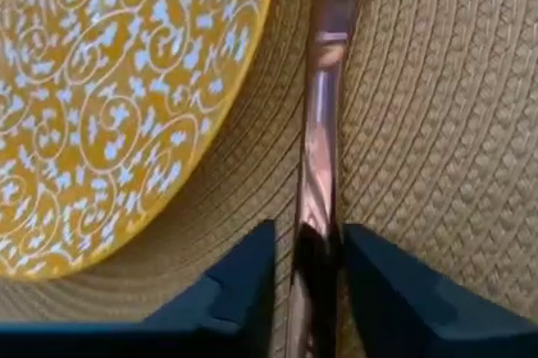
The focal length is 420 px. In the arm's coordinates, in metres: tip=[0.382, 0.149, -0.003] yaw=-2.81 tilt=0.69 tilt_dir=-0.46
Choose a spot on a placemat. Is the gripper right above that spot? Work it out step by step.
Placemat: pixel (479, 129)
Where the gripper would land: (313, 239)
Gap right in the image ≈ 0.040 m
Gap up in the image ≈ 0.026 m
Image right, in the arm's axes = (cos(yaw), sin(yaw)) = (cos(-2.81), sin(-2.81)) = (-0.946, -0.326)
Image up, in the arm's axes = (-sin(yaw), cos(yaw)) = (0.326, -0.946)
Move = gap right · image right + gap up · image up = 0.040 · (-0.946, -0.326) + 0.026 · (0.326, -0.946) = (-0.029, -0.038) m
Goal = tip + move = (0.382, 0.149) + (-0.029, -0.038) = (0.353, 0.111) m
Length of the move = √((-0.029)² + (-0.038)²) = 0.048 m
Lined up (within 0.02 m)? 0.048 ≥ 0.02, so no
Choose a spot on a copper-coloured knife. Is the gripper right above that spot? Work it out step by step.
Copper-coloured knife: pixel (322, 155)
Where the gripper would land: (313, 239)
Gap right in the image ≈ 0.004 m
Gap up in the image ≈ 0.022 m
Image right, in the arm's axes = (cos(yaw), sin(yaw)) = (cos(-2.81), sin(-2.81)) = (-0.946, -0.326)
Image up, in the arm's axes = (-sin(yaw), cos(yaw)) = (0.326, -0.946)
Move = gap right · image right + gap up · image up = 0.004 · (-0.946, -0.326) + 0.022 · (0.326, -0.946) = (0.003, -0.022) m
Goal = tip + move = (0.382, 0.149) + (0.003, -0.022) = (0.385, 0.127) m
Length of the move = √(0.003² + (-0.022)²) = 0.022 m
Lined up (within 0.02 m)? 0.022 ≥ 0.02, so no
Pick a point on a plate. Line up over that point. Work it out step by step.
Plate: pixel (83, 79)
Where the gripper would land: (313, 239)
Gap right in the image ≈ -0.098 m
Gap up in the image ≈ 0.059 m
Image right, in the arm's axes = (cos(yaw), sin(yaw)) = (cos(-2.81), sin(-2.81)) = (-0.946, -0.326)
Image up, in the arm's axes = (-sin(yaw), cos(yaw)) = (0.326, -0.946)
Move = gap right · image right + gap up · image up = -0.098 · (-0.946, -0.326) + 0.059 · (0.326, -0.946) = (0.112, -0.024) m
Goal = tip + move = (0.382, 0.149) + (0.112, -0.024) = (0.494, 0.125) m
Length of the move = √(0.112² + (-0.024)²) = 0.115 m
Lined up before moving (within 0.02 m)? 0.115 ≥ 0.02, so no
